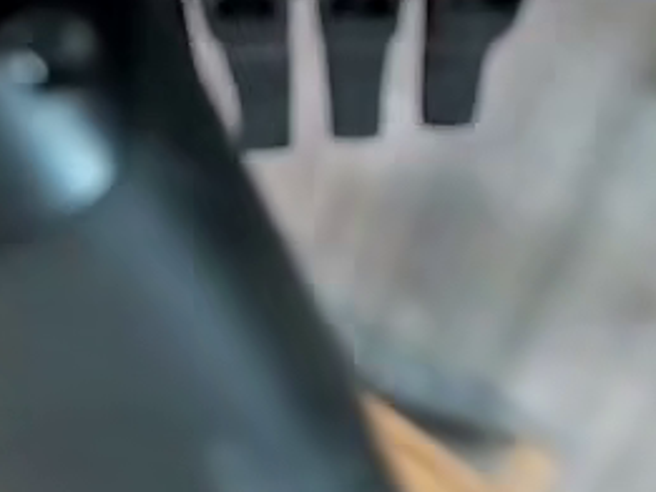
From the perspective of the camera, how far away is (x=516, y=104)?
684 mm

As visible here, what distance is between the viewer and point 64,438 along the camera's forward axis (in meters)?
0.084

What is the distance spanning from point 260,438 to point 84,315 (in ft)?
0.112

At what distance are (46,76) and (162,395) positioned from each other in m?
0.038

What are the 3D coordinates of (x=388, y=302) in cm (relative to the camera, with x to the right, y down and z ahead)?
(7.1, 6.4, 90.7)

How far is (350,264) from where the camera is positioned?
3.054ft

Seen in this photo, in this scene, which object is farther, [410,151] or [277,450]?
[410,151]

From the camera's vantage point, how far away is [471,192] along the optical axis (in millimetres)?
763

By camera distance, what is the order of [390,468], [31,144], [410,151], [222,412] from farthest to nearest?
[410,151] > [390,468] > [222,412] > [31,144]

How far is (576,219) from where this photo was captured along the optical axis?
699mm

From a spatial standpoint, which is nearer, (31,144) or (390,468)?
(31,144)

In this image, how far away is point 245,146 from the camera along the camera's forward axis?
13.8 centimetres

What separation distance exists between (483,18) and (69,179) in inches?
2.89

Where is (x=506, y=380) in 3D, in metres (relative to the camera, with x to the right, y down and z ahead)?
(0.191, 0.142, 0.835)

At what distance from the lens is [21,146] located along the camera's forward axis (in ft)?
0.203

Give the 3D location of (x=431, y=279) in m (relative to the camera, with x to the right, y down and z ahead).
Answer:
(0.114, 0.036, 0.852)

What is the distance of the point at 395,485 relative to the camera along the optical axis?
12.4 centimetres

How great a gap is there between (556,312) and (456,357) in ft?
0.491

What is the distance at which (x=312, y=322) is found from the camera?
106 mm

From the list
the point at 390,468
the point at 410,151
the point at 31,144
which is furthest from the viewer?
the point at 410,151

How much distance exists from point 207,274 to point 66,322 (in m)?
0.016
